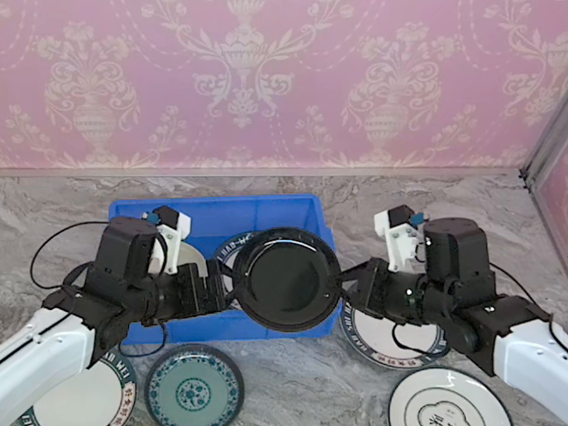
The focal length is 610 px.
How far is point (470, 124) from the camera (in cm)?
118.6
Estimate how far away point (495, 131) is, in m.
1.199
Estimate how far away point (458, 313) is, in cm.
65.2
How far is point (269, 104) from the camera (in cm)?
114.7
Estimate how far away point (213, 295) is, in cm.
76.2
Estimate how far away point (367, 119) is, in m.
1.174
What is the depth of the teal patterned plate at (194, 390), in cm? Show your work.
True size ≈ 14.7 cm
Opposite edges: (151, 369), (237, 412)
Size in pixels = √((237 - 151)² + (412 - 369)²) = 96 px
Distance = focal length · true size / size in pixels = 610 · 14.7 / 96 = 93.4 cm
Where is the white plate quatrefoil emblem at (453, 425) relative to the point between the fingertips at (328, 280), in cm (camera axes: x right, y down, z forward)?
19.2, 21.6, 4.6
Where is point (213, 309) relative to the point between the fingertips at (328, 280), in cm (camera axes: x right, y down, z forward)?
-16.1, 2.9, -9.1
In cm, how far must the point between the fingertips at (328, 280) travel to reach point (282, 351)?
18.8
